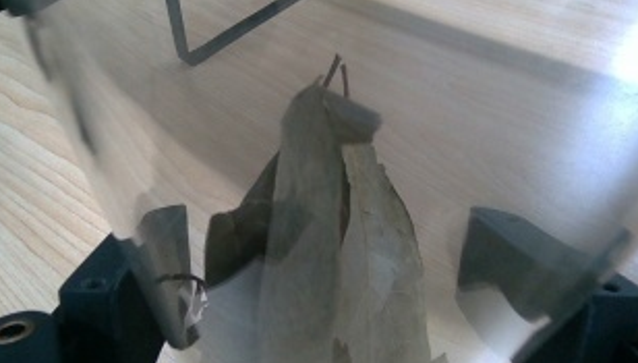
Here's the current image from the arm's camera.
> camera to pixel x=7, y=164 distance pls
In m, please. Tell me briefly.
From where the picture was taken, pixel x=7, y=164 is about 0.224 meters away.
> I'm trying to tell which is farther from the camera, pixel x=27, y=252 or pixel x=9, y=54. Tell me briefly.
Of pixel x=27, y=252 and pixel x=9, y=54, the one with the larger depth is pixel x=9, y=54.
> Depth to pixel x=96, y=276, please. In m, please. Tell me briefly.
Pixel x=96, y=276 sits 0.071 meters from the camera.
